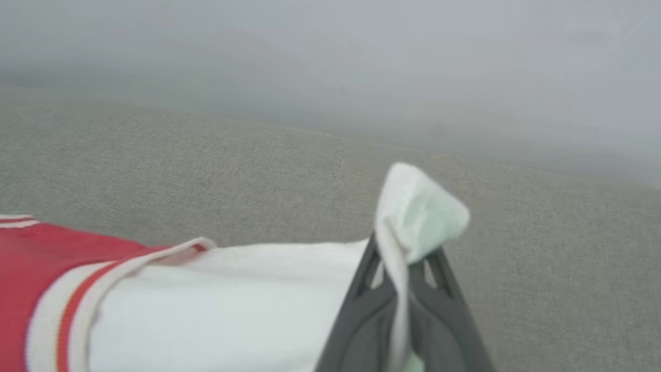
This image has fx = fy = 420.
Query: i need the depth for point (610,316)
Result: 0.272 m
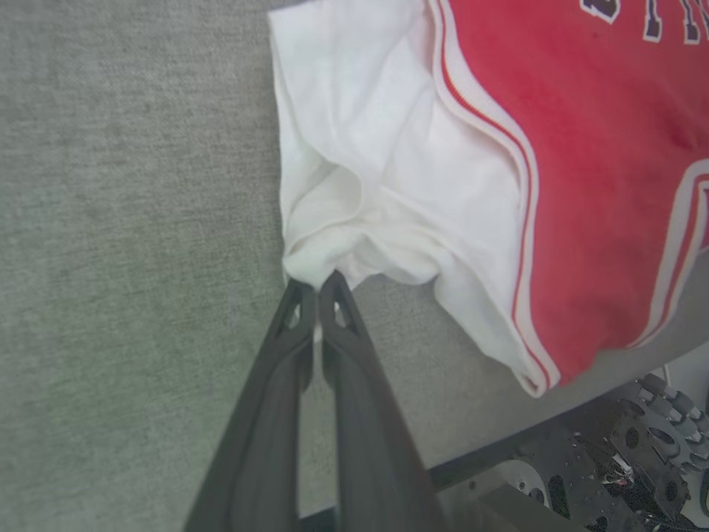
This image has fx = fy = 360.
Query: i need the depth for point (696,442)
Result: 0.444 m
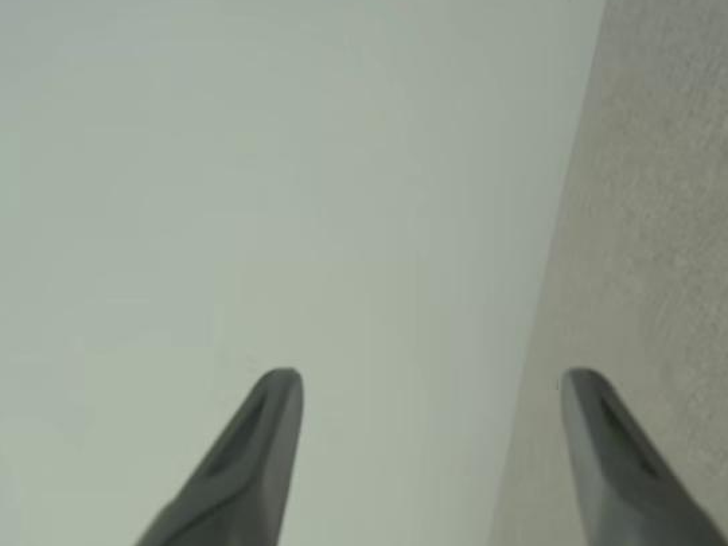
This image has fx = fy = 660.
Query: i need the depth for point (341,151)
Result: 0.595 m
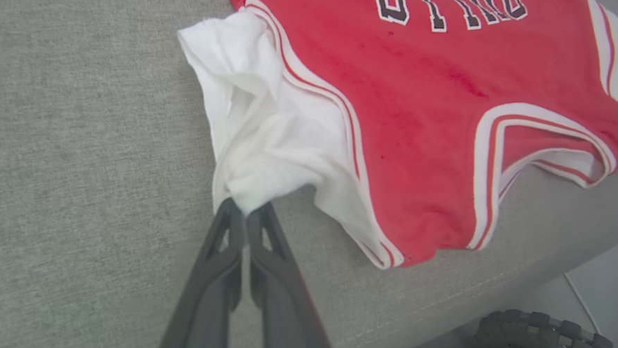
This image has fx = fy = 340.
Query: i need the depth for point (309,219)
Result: 0.179 m
